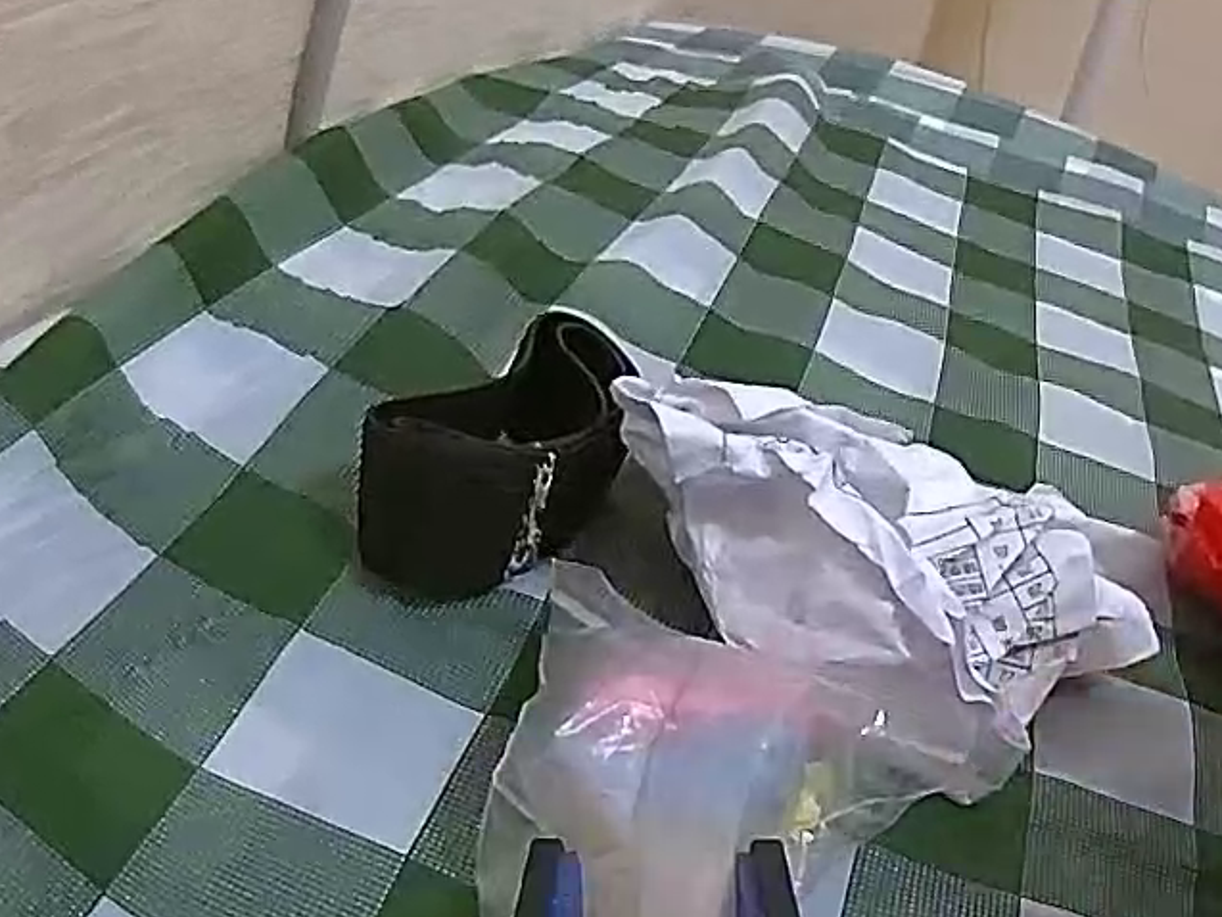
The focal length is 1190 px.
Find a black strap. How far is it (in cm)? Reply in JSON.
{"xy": [484, 484], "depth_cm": 18.5}
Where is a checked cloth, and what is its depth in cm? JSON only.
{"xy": [14, 787], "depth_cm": 13.8}
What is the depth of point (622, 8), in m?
0.473
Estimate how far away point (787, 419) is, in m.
0.191
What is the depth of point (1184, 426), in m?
0.305
